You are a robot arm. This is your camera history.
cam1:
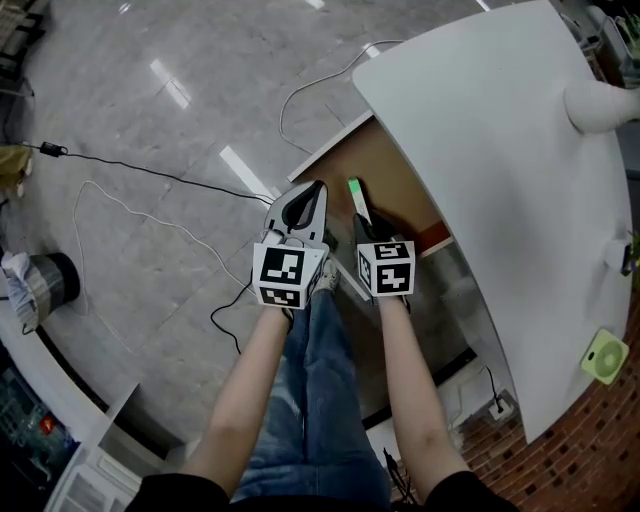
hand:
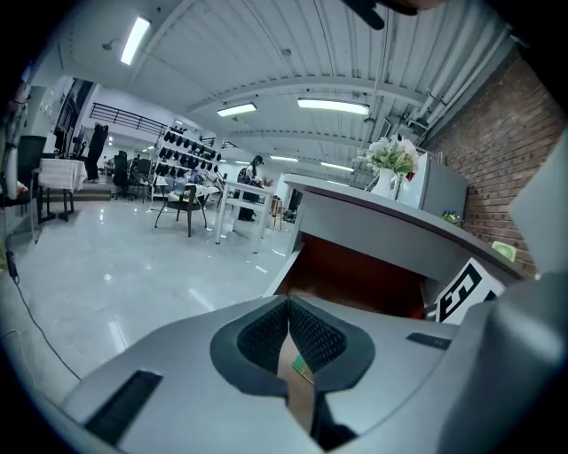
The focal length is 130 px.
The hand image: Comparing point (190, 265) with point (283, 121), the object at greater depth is point (283, 121).
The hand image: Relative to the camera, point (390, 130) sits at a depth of 1.8 m.
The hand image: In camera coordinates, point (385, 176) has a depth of 0.4 m.
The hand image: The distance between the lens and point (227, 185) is 1.4 m.
